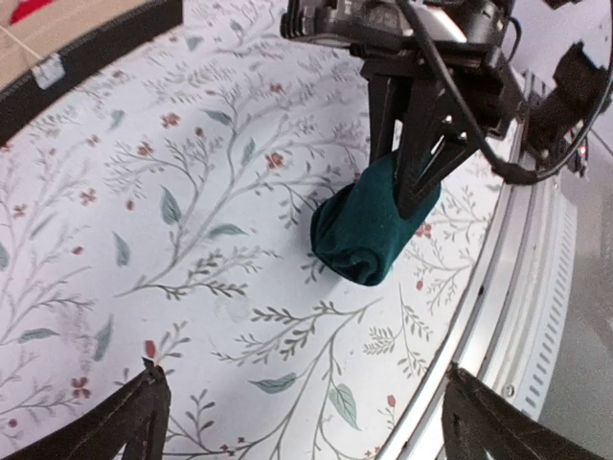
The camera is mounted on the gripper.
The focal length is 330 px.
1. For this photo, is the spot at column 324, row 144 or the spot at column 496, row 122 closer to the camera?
the spot at column 496, row 122
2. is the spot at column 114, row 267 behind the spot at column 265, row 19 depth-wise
no
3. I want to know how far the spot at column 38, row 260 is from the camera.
0.174 m
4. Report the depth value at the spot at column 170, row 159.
0.232 m
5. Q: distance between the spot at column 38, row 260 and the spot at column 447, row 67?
0.285 m
